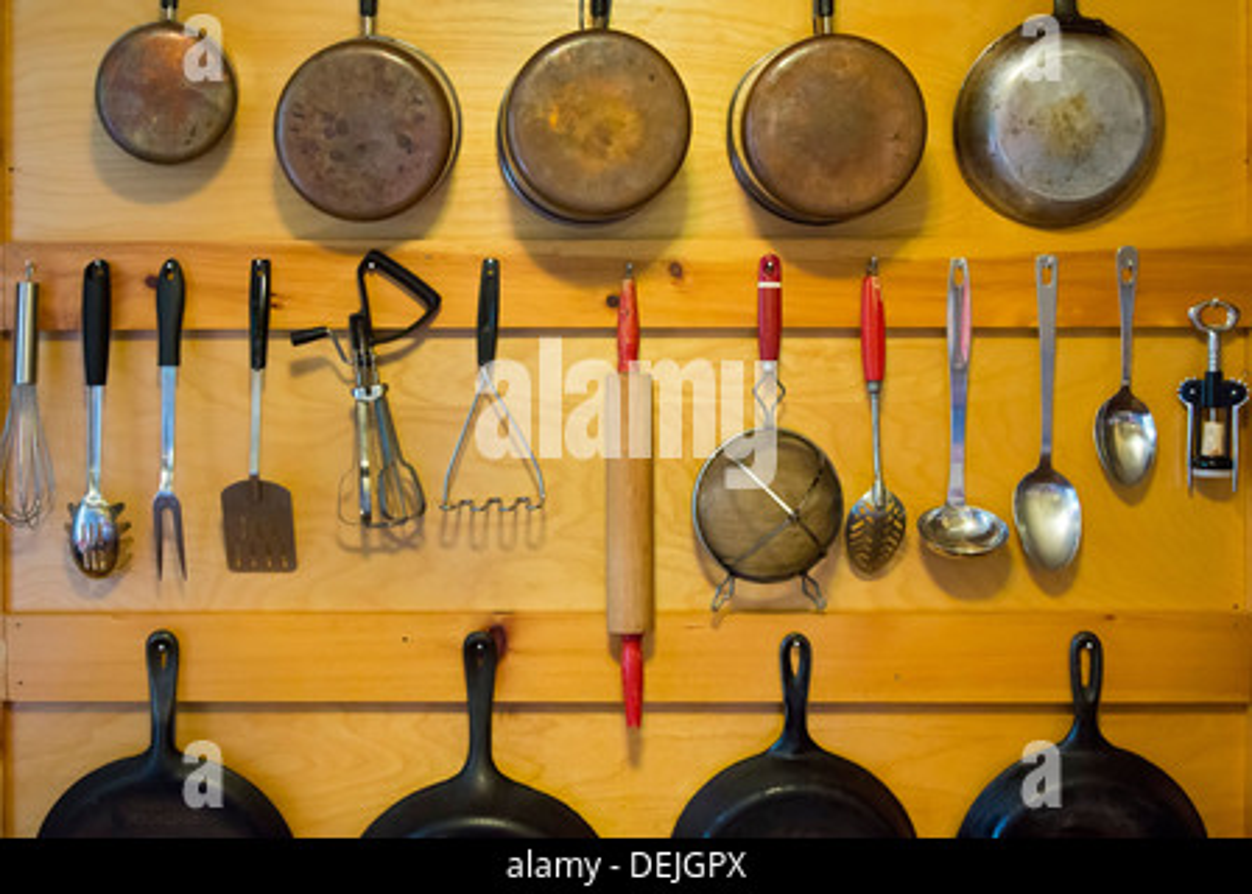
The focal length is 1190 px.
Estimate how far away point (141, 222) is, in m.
1.205
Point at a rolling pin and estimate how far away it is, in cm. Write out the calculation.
Position in the image: (627, 501)
Edge pixels: (627, 266), (632, 724)
Apparent size = √((632 − 627)² + (724 − 266)²) = 458 px
Real size ≈ 44.9 cm
Depth = focal length × real size / apparent size = 1190 × 44.9 / 458 = 116.7 cm
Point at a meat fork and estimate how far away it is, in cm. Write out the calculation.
Position in the image: (169, 403)
Edge pixels: (160, 576), (171, 258)
Apparent size = √((171 − 160)² + (576 − 258)²) = 318 px
Real size ≈ 31.4 cm
Depth = focal length × real size / apparent size = 1190 × 31.4 / 318 = 117.5 cm
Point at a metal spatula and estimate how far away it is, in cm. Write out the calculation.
Position in the image: (255, 495)
Edge pixels: (258, 261), (258, 571)
Apparent size = 571 − 261 = 310 px
Real size ≈ 31.3 cm
Depth = focal length × real size / apparent size = 1190 × 31.3 / 310 = 120.2 cm
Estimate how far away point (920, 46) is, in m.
1.205
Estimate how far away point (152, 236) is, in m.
1.205
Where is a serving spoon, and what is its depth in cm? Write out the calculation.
Position in the image: (1046, 484)
Edge pixels: (1046, 255), (1049, 568)
Apparent size = √((1049 − 1046)² + (568 − 255)²) = 313 px
Real size ≈ 31.5 cm
Depth = focal length × real size / apparent size = 1190 × 31.5 / 313 = 119.8 cm
